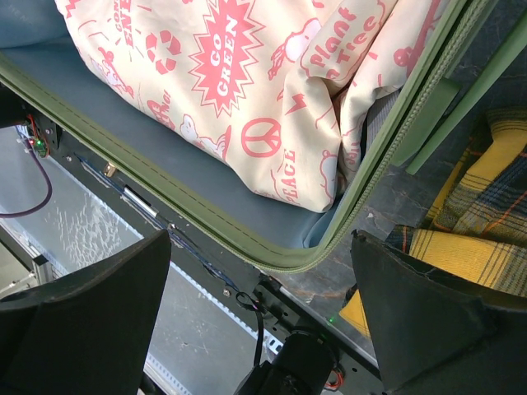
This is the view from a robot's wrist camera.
Which way sideways should the yellow plaid cloth located at column 474, row 238 move so that it sits halfway across the photo horizontally? Answer: left
In the picture, do the jaws of the gripper sit to the left or to the right of the luggage located at column 277, row 236? Answer: left
To drag the printed cloth located at column 244, row 76 across to the yellow plaid cloth located at column 474, row 238, does it go up or down in the image? Answer: down
To bring the yellow plaid cloth located at column 474, row 238 to the printed cloth located at column 244, row 76, is the motion to the right or to the left in the image? Answer: left
